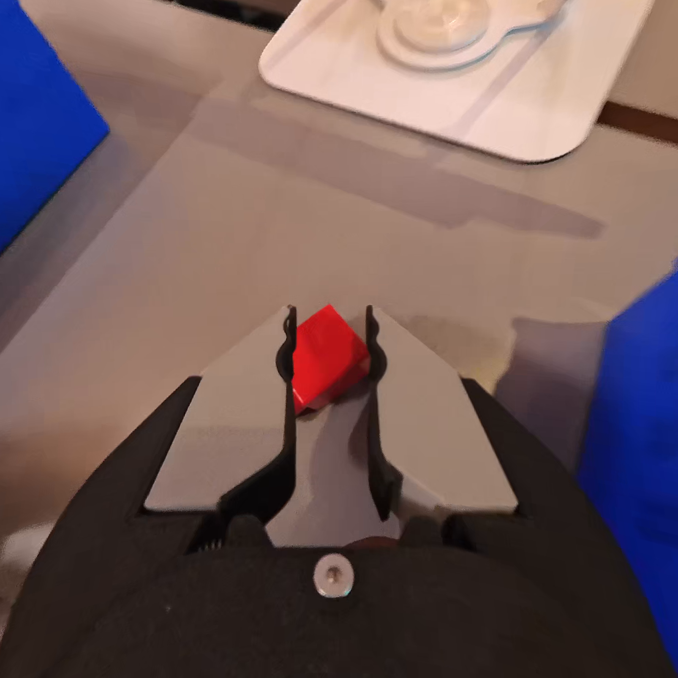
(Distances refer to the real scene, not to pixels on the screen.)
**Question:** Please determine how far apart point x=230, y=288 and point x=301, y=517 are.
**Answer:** Looks like 131 millimetres.

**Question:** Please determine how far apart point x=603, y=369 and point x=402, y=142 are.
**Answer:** Looks like 171 millimetres.

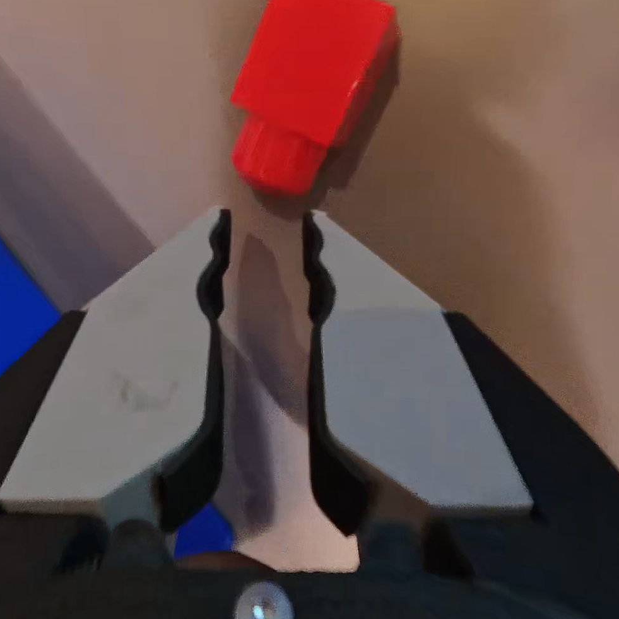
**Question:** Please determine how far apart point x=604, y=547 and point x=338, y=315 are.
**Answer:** Looks like 50 millimetres.

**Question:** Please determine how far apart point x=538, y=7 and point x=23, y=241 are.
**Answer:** Looks like 200 millimetres.

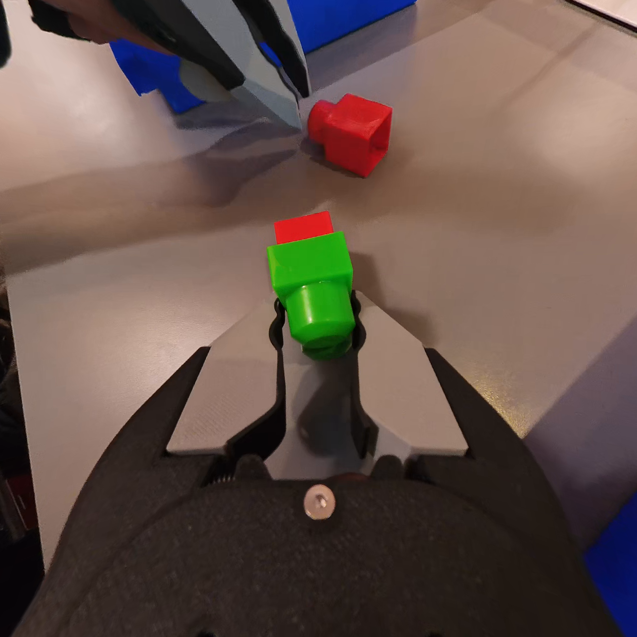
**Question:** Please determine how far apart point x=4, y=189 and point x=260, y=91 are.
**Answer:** Looks like 277 millimetres.

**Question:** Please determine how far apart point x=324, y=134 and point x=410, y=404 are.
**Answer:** Looks like 197 millimetres.

